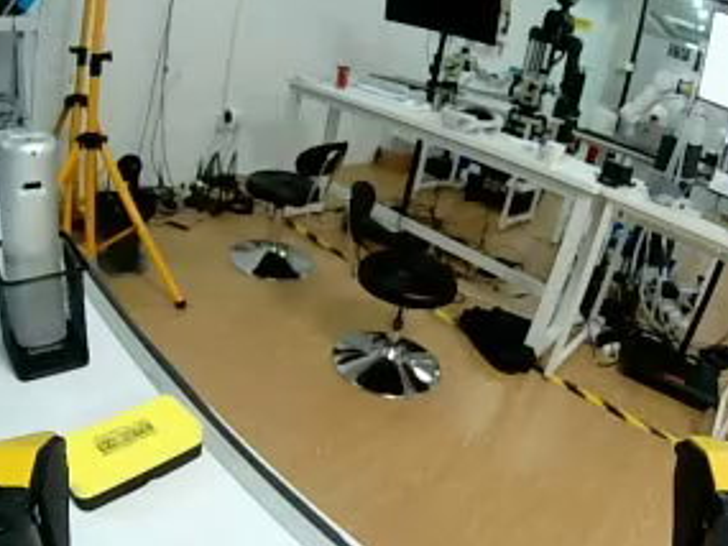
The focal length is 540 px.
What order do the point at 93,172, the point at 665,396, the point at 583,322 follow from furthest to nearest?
the point at 583,322 > the point at 665,396 > the point at 93,172

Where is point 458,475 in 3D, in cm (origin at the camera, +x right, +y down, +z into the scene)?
(26.2, 57.8, 143.4)

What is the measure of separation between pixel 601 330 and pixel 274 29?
2.39m

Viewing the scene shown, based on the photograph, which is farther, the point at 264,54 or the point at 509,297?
the point at 264,54

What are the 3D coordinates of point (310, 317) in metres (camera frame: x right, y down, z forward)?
(-0.202, 0.170, 2.032)

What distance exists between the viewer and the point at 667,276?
2569mm

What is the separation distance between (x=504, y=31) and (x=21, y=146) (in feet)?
7.73

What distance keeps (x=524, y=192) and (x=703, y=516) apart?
369.1cm

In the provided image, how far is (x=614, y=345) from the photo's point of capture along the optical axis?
2.17 metres

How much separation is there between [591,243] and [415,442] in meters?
0.93

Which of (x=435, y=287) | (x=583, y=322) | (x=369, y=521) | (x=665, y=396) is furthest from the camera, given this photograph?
(x=583, y=322)

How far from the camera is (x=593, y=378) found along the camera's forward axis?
1961 millimetres

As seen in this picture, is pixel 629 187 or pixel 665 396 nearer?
pixel 629 187

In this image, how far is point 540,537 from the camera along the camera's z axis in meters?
1.25

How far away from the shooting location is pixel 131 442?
335mm

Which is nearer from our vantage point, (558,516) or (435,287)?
(558,516)

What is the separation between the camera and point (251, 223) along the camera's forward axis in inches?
106.12

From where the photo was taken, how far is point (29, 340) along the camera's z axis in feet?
1.25

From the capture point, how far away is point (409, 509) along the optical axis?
130.0cm

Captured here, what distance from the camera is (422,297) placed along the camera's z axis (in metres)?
1.58

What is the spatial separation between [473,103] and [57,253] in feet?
8.27

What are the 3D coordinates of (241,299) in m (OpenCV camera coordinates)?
(-0.473, 0.108, 2.051)

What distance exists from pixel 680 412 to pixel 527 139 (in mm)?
1333
